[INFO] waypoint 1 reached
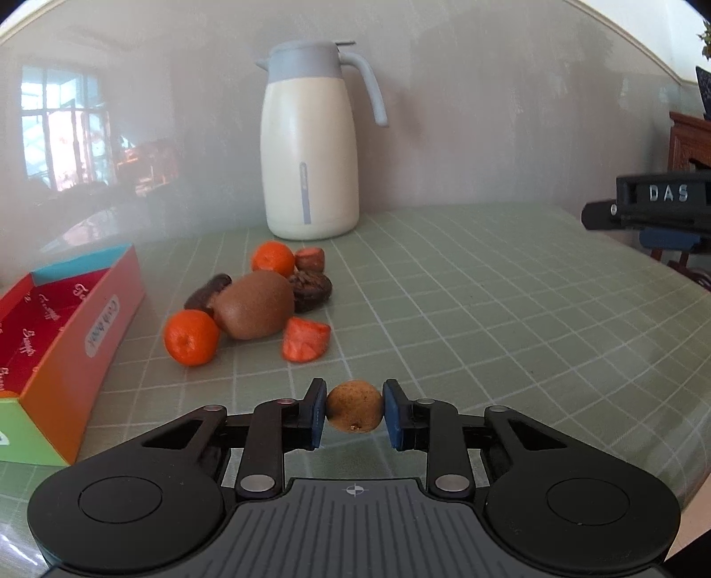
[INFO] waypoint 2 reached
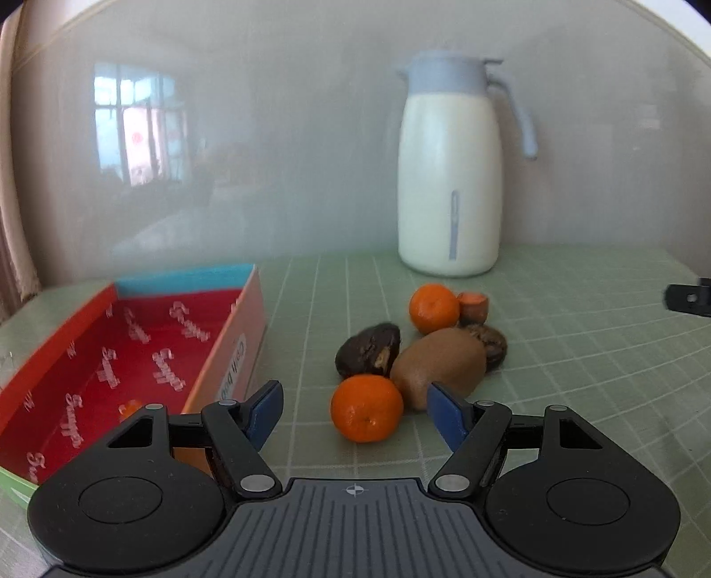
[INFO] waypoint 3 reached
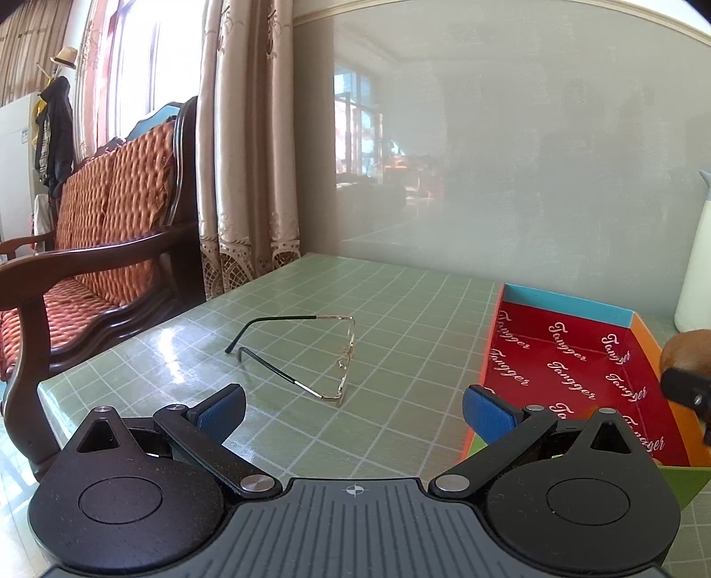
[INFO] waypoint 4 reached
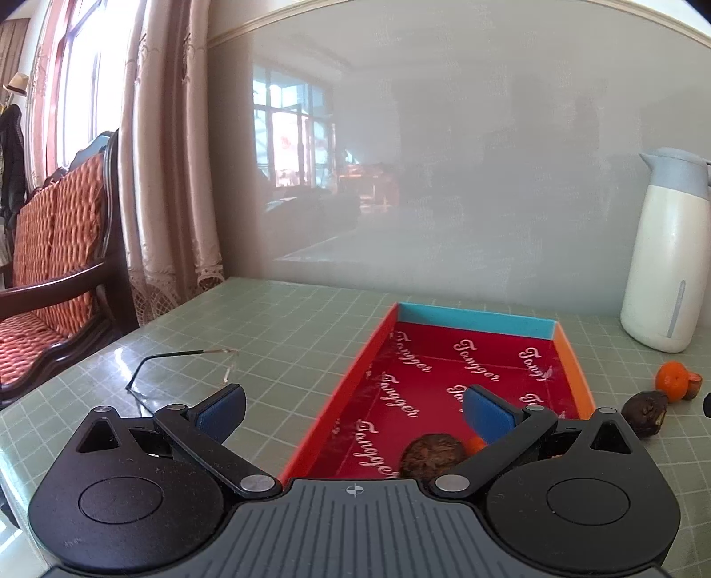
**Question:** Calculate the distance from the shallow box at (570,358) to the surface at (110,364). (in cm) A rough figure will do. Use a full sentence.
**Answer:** As the crow flies, the shallow box at (570,358) to the surface at (110,364) is 46 centimetres.

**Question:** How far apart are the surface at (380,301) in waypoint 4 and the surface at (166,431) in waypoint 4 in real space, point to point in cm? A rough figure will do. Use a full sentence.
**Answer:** A string stretched from the surface at (380,301) in waypoint 4 to the surface at (166,431) in waypoint 4 would measure 41 centimetres.

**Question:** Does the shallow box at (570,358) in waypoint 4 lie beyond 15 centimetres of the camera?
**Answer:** Yes.

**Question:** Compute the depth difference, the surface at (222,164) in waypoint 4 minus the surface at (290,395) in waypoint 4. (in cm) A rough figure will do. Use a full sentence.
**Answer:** The surface at (222,164) in waypoint 4 sits deeper in the scene than the surface at (290,395) in waypoint 4, by 31 centimetres.

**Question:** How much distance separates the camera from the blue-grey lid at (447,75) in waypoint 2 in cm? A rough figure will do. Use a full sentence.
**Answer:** The blue-grey lid at (447,75) in waypoint 2 has a depth from the camera of 27 centimetres.

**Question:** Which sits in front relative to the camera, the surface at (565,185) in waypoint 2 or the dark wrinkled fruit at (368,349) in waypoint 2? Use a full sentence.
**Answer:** Of the surface at (565,185) in waypoint 2 and the dark wrinkled fruit at (368,349) in waypoint 2, the lower depth value goes to the dark wrinkled fruit at (368,349) in waypoint 2.

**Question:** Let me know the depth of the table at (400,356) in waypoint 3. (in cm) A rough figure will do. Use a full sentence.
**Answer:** The z-distance from the camera to the table at (400,356) in waypoint 3 is 30 centimetres.

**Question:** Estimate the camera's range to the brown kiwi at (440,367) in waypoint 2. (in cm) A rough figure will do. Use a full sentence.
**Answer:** The distance between the camera and the brown kiwi at (440,367) in waypoint 2 comes out to 18 centimetres.

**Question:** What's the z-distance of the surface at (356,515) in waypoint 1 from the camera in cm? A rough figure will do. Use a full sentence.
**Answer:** From the lens, the surface at (356,515) in waypoint 1 is about 5 centimetres away.

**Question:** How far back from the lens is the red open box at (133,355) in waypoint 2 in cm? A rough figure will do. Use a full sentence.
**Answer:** As far as I can tell, the red open box at (133,355) in waypoint 2 is 25 centimetres from the camera.

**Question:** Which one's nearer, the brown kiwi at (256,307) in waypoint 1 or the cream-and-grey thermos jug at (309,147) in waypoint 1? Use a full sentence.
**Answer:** Checking the brown kiwi at (256,307) in waypoint 1 against the cream-and-grey thermos jug at (309,147) in waypoint 1, the one with less depth is the brown kiwi.

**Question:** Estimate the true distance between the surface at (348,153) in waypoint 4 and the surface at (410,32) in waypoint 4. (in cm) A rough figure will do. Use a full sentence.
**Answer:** The direct distance between the surface at (348,153) in waypoint 4 and the surface at (410,32) in waypoint 4 works out to 24 centimetres.

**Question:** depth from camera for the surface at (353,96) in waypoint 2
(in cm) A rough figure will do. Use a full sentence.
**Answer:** From the lens, the surface at (353,96) in waypoint 2 is about 38 centimetres away.

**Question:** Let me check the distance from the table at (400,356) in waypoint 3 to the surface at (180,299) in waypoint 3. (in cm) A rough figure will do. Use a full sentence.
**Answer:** Measured in 3D, the distance from the table at (400,356) in waypoint 3 to the surface at (180,299) in waypoint 3 is 58 centimetres.

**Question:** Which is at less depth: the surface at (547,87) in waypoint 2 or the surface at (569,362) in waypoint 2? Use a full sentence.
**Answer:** The surface at (547,87) in waypoint 2 and the surface at (569,362) in waypoint 2 differ in depth, and the closer of them is the surface at (569,362) in waypoint 2.

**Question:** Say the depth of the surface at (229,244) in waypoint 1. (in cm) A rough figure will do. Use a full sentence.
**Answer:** The surface at (229,244) in waypoint 1 sits 41 centimetres from the camera.

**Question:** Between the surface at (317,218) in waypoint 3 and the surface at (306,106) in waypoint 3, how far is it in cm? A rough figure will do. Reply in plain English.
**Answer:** Straight-line distance, the surface at (306,106) in waypoint 3 to the surface at (317,218) in waypoint 3: 24 centimetres.

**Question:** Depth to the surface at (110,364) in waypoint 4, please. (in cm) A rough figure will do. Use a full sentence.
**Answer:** As far as I can tell, the surface at (110,364) in waypoint 4 is 31 centimetres from the camera.

